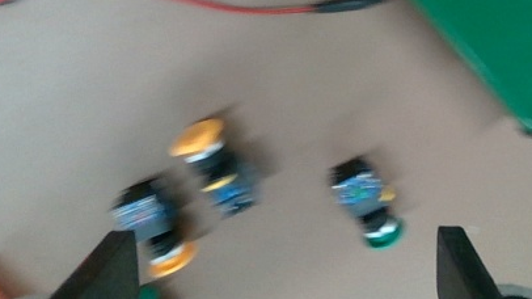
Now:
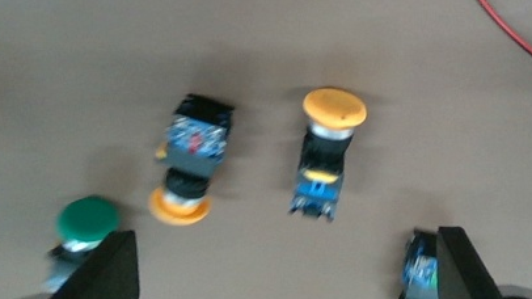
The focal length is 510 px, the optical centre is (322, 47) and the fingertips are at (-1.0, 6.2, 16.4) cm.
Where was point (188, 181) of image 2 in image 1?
[162, 241]
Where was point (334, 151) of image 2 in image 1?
[218, 162]
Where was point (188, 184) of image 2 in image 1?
[164, 242]
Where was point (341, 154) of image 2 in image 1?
[228, 159]
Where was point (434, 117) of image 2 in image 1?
[270, 93]
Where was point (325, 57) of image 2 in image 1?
[173, 109]
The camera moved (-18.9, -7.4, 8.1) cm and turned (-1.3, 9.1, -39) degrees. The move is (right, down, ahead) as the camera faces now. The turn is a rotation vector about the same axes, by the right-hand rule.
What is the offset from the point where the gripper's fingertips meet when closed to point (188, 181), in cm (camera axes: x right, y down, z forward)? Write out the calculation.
Same point in image 1: (162, 241)
Lens distortion: small
Corrected for the turn = (162, 241) rotated by (1.3, -9.1, 39) degrees = (-18, 62)
Shift in x = -18 - 188 = -206 px
Pixels from centre = -18 - 322 = -340 px
Depth = (focal length × move right - pixels from centre × move ahead) / shift = (510 × (-18.9) - (-340) × 8.1) / (-206) = (-9639 - (-2754)) / (-206) = -6885 / (-206) = 33.4 cm
Right of the camera = (x - centre x) × depth / focal length = (188 - 322) × 33.4 / 510 = -8.8 cm
Down from the camera = (y - centre y) × depth / focal length = (181 - 47) × 33.4 / 510 = 8.8 cm
Offset = (right, down, depth) - fingertips = (-8.8, 8.8, 33.4) - (-1.0, 6.2, 16.4) = (-7.8, 2.6, 17.0) cm
Between the fingers? no
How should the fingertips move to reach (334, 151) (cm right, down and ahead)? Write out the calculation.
Same point in image 1: (218, 162)
Lens distortion: small
Corrected for the turn = (218, 162) rotated by (1.3, -9.1, 39) degrees = (87, 34)
Shift in x = 87 - 334 = -247 px
Pixels from centre = 87 - 322 = -235 px
Depth = (focal length × move right - pixels from centre × move ahead) / shift = (510 × (-18.9) - (-235) × 8.1) / (-247) = (-9639 - (-1903.5)) / (-247) = -7735.5 / (-247) = 31.3 cm
Right of the camera = (x - centre x) × depth / focal length = (334 - 322) × 31.3 / 510 = 0.7 cm
Down from the camera = (y - centre y) × depth / focal length = (151 - 47) × 31.3 / 510 = 6.4 cm
Offset = (right, down, depth) - fingertips = (0.7, 6.4, 31.3) - (-1.0, 6.2, 16.4) = (1.7, 0.2, 14.9) cm
Between the fingers? no
